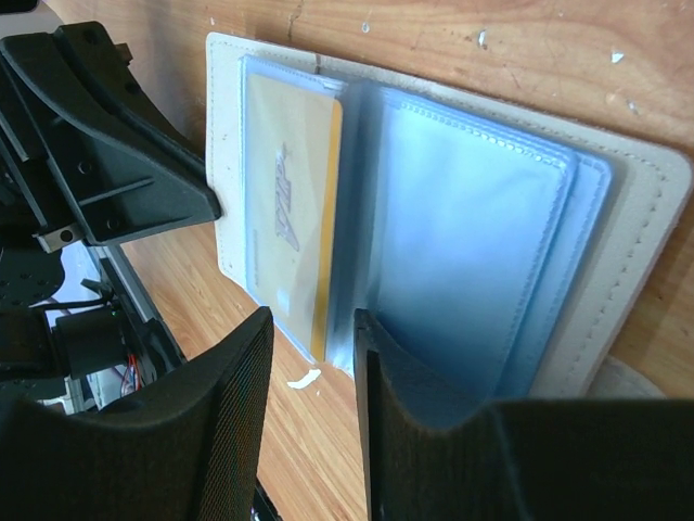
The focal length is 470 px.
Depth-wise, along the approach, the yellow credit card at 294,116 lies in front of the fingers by 0.037 m.
